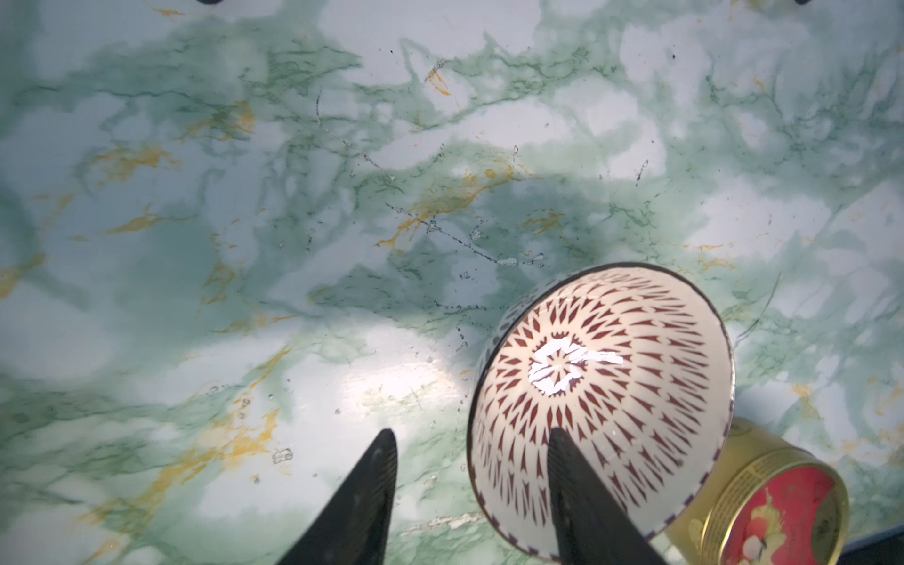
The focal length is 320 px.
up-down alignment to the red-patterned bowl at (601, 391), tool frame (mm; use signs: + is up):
-43
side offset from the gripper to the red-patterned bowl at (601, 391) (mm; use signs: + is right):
71
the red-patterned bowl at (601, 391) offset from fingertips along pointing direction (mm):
59
